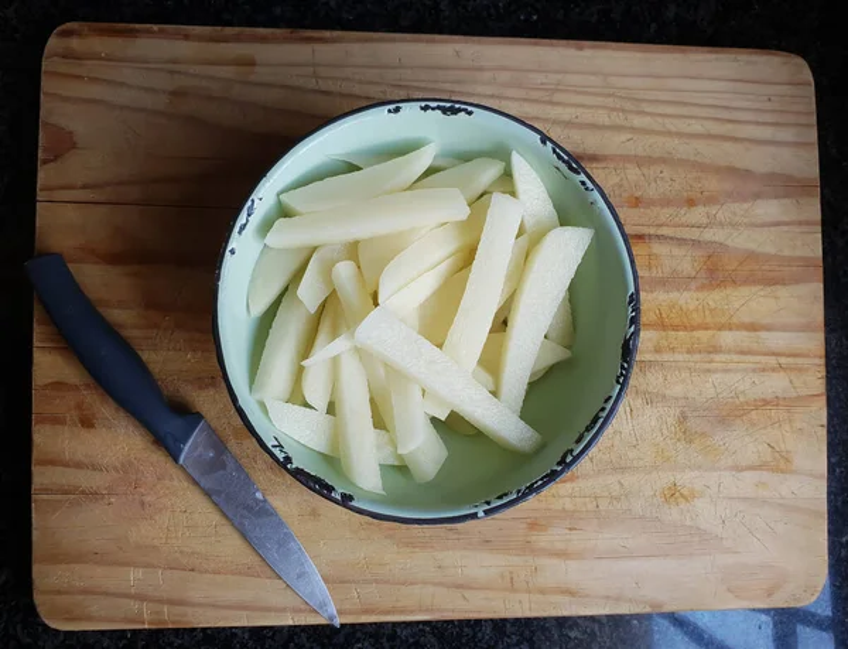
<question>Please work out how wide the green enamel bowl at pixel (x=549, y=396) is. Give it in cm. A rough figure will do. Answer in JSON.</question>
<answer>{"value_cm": 17}</answer>
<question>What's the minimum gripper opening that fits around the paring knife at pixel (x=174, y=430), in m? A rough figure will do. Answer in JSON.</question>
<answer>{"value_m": 0.02}</answer>
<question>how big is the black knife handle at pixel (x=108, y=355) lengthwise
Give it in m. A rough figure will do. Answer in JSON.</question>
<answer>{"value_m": 0.10}</answer>
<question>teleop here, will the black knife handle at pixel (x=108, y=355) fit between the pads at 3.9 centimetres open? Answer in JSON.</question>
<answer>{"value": true}</answer>
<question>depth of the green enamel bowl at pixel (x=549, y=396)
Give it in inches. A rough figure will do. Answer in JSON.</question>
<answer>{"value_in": 22}</answer>
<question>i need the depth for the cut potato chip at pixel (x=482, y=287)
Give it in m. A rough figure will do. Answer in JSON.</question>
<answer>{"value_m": 0.51}</answer>
